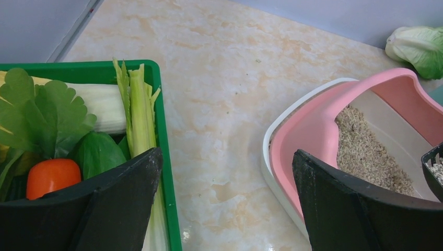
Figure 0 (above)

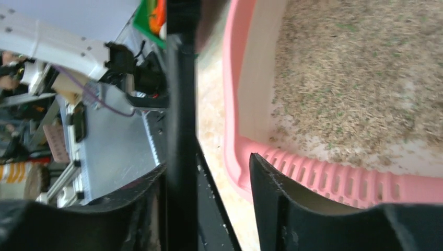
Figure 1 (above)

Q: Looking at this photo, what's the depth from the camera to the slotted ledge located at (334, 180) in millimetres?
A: 230 millimetres.
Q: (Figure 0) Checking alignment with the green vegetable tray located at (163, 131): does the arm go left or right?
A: Left.
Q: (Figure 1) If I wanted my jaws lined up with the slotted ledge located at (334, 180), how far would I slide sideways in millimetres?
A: 120 millimetres right.
